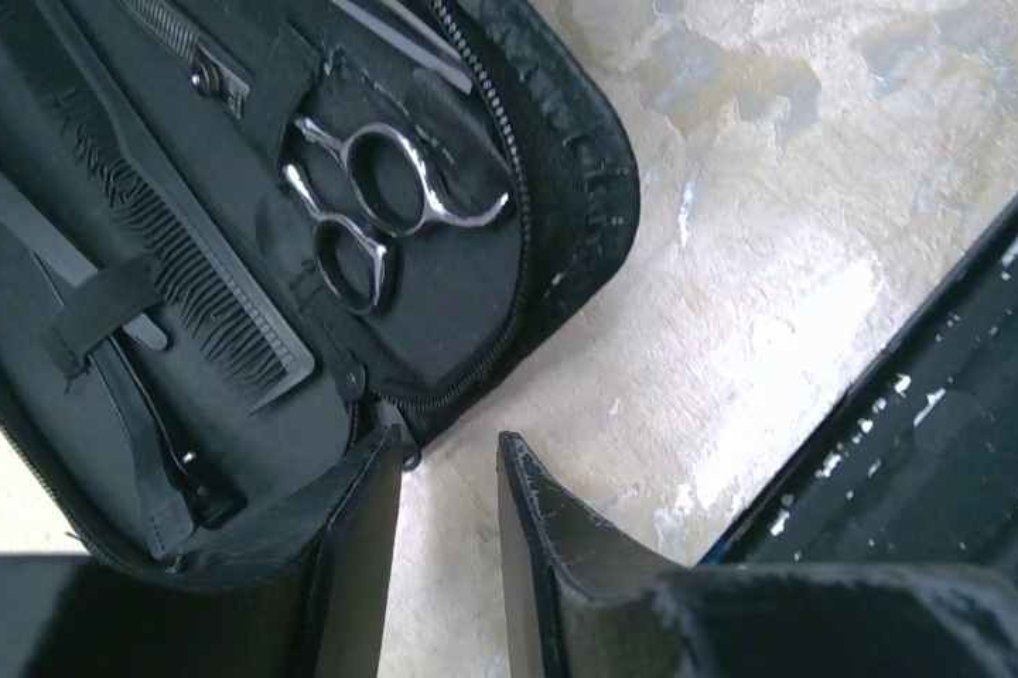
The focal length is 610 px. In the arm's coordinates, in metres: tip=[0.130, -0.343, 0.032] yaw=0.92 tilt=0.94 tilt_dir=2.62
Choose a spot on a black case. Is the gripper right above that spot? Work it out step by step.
Black case: at (494, 286)
Going straight down, the gripper lands at: (463, 438)
Gap right in the picture ≈ 0.014 m
Gap up in the picture ≈ 0.035 m
Picture right, in the arm's axes = (cos(yaw), sin(yaw)) = (cos(0.92), sin(0.92)) = (0.606, 0.796)
Picture up, in the arm's axes = (-sin(yaw), cos(yaw)) = (-0.796, 0.606)
Move = gap right × picture right + gap up × picture up = 0.014 × (0.606, 0.796) + 0.035 × (-0.796, 0.606) = (-0.019, 0.032) m
Goal = tip + move = (0.130, -0.343) + (-0.019, 0.032) = (0.111, -0.311) m
Length of the move = √((-0.019)² + 0.032²) = 0.037 m
Lined up (within 0.02 m)? 0.037 ≥ 0.02, so no
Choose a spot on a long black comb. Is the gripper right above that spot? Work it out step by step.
Long black comb: at (235, 324)
Going straight down, the gripper lands at: (463, 438)
Gap right in the picture ≈ -0.061 m
Gap up in the picture ≈ 0.031 m
Picture right, in the arm's axes = (cos(yaw), sin(yaw)) = (cos(0.92), sin(0.92)) = (0.606, 0.796)
Picture up, in the arm's axes = (-sin(yaw), cos(yaw)) = (-0.796, 0.606)
Move = gap right × picture right + gap up × picture up = -0.061 × (0.606, 0.796) + 0.031 × (-0.796, 0.606) = (-0.062, -0.030) m
Goal = tip + move = (0.130, -0.343) + (-0.062, -0.030) = (0.068, -0.373) m
Length of the move = √((-0.062)² + (-0.030)²) = 0.069 m
Lined up (within 0.02 m)? 0.069 ≥ 0.02, so no
